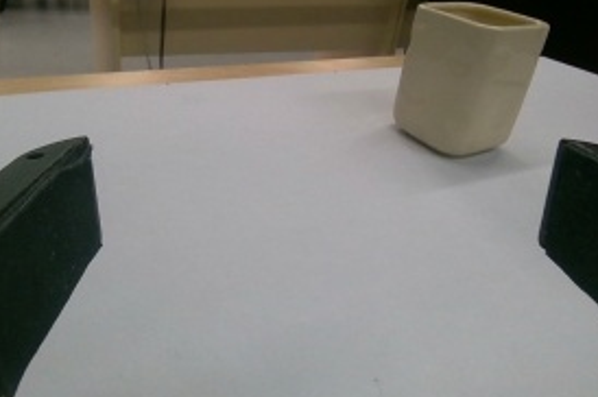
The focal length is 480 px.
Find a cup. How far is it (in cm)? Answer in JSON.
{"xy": [476, 42], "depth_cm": 33.8}
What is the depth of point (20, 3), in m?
3.599
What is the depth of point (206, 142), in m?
0.372
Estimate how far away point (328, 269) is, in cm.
25.8
